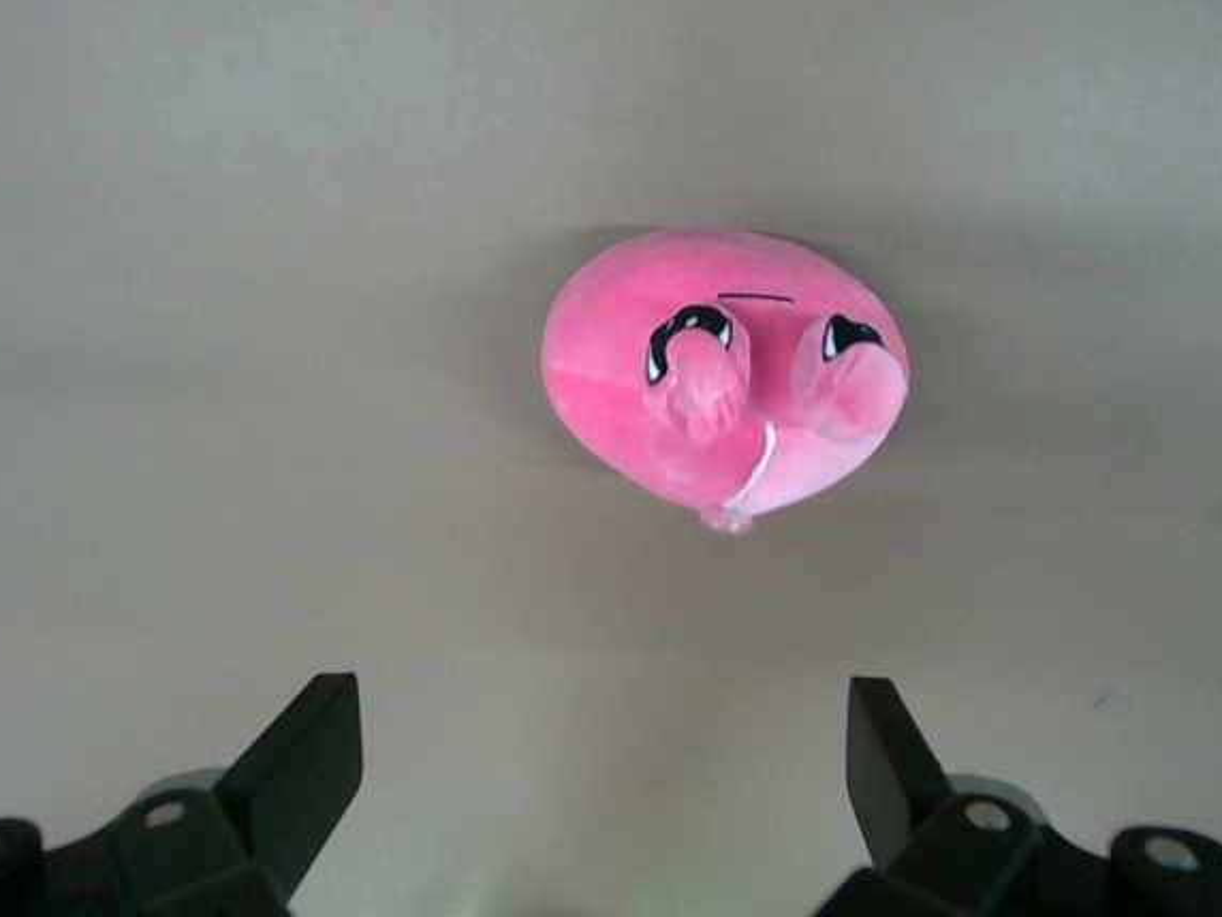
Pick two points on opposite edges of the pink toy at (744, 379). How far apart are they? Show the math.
Physical size ≈ 17.0 cm
Edges: (574, 277), (869, 454)
Size in pixels = √((869 - 574)² + (454 - 277)²) = 344 px
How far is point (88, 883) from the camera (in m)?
0.102
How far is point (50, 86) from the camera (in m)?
0.458
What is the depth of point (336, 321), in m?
0.502
